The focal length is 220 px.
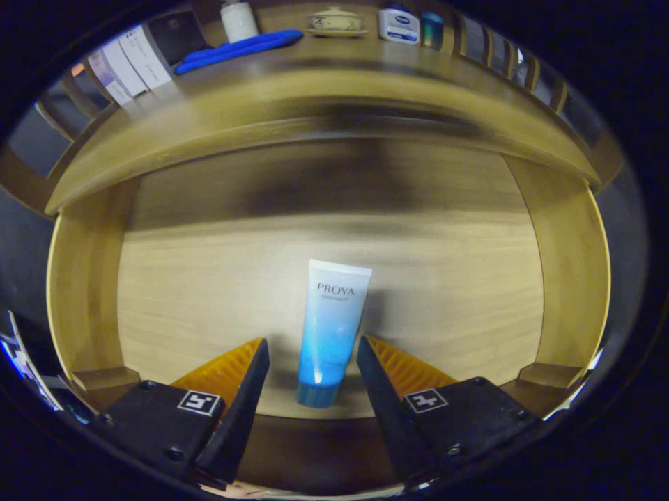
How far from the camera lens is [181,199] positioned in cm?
19.4

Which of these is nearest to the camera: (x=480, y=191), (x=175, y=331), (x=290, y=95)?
(x=290, y=95)

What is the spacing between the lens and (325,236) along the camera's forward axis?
19.0cm

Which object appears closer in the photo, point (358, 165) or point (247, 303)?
point (247, 303)

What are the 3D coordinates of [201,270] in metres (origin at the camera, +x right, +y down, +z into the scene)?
(-0.121, 0.021, 0.178)

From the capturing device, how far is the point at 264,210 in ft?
0.636

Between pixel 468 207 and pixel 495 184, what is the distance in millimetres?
68

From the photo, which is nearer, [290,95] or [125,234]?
[290,95]

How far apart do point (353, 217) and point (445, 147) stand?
6.49 inches

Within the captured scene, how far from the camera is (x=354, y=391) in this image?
6.16 inches

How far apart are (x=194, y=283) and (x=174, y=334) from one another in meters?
0.065

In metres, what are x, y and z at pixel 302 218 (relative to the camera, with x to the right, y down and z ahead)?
(-0.027, -0.032, 0.193)

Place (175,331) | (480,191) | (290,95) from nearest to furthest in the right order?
(290,95), (175,331), (480,191)

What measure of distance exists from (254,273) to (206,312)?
0.202ft

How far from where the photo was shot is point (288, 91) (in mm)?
80

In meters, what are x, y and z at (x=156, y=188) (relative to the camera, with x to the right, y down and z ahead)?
(-0.211, -0.088, 0.195)

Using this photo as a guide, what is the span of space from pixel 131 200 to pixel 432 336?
37.4 centimetres

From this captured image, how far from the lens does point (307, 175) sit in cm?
20.4

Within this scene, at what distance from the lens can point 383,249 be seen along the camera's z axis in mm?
187

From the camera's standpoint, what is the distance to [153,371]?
0.144 meters

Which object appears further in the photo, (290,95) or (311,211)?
(311,211)

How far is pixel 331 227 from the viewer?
0.192m

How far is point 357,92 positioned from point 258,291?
176 mm
